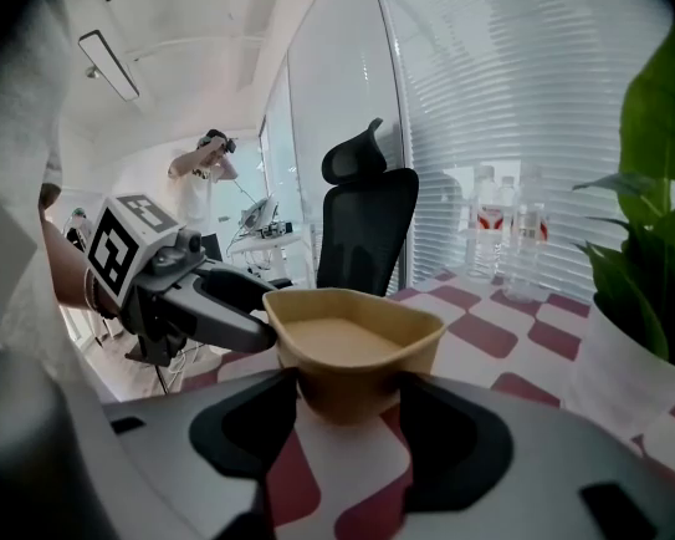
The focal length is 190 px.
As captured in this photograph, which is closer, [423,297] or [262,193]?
[423,297]

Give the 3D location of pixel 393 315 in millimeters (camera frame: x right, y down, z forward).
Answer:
(44, 36, 140)

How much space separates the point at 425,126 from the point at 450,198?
0.227 m

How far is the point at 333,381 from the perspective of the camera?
0.080 m

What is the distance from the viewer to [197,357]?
4.044 feet

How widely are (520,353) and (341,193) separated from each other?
0.722 m

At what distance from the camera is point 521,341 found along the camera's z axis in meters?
0.153

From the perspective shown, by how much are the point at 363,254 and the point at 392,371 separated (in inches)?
20.15

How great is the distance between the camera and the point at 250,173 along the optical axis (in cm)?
272.6

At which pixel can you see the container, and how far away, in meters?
(351,332), 0.160 meters

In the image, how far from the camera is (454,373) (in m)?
0.145

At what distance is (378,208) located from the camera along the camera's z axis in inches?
20.68

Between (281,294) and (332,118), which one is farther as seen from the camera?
(332,118)

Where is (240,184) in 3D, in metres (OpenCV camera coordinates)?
(-1.535, -1.346, 2.715)

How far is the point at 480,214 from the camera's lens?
27.8 centimetres

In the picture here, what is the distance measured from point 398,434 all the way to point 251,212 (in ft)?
5.587

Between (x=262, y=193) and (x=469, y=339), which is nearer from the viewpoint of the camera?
(x=469, y=339)

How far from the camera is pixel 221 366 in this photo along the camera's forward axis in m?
0.194
